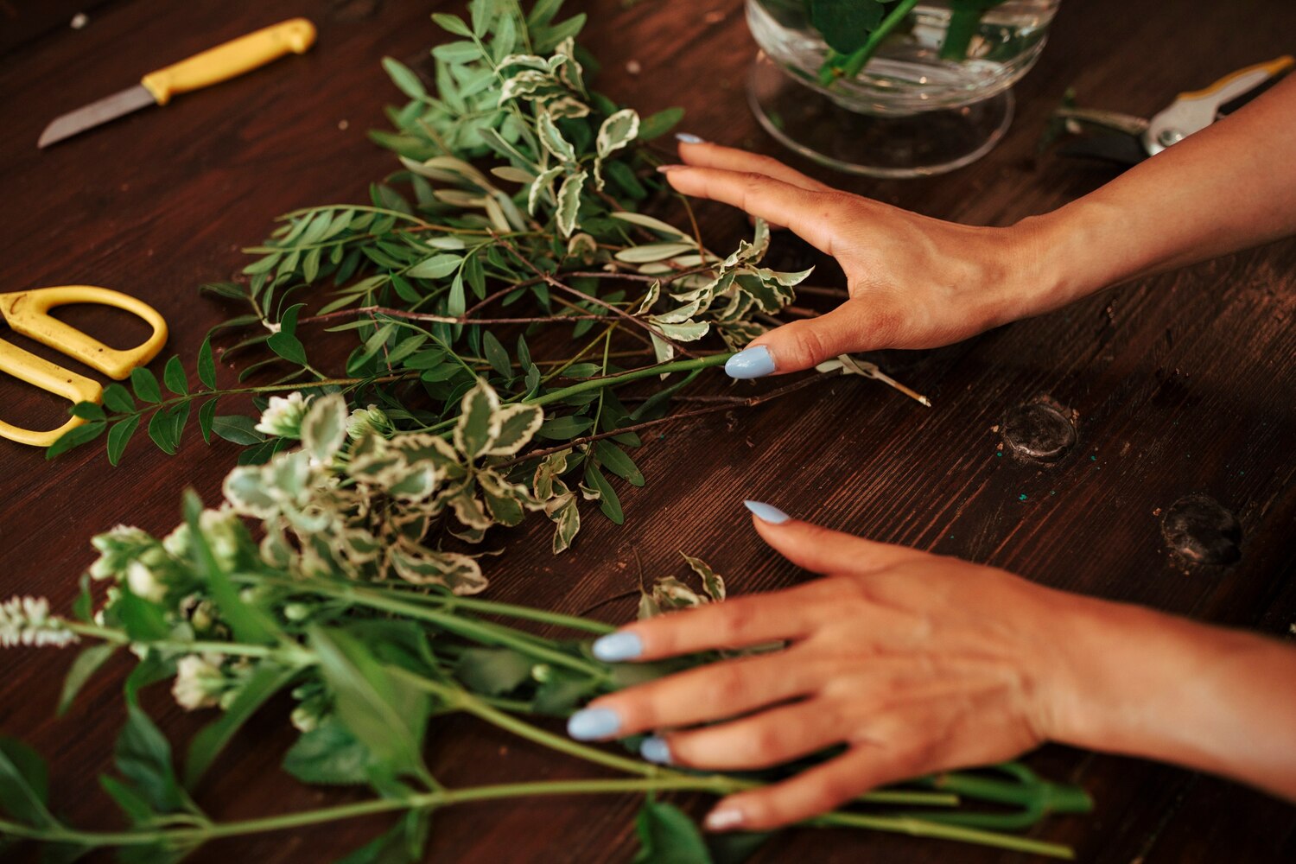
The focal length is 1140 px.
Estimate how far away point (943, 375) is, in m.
0.542
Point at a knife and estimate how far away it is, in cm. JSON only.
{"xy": [189, 75], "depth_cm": 65.6}
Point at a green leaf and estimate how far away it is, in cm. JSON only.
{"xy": [372, 700], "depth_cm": 37.8}
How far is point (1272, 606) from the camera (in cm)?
47.3
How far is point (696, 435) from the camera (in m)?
0.526
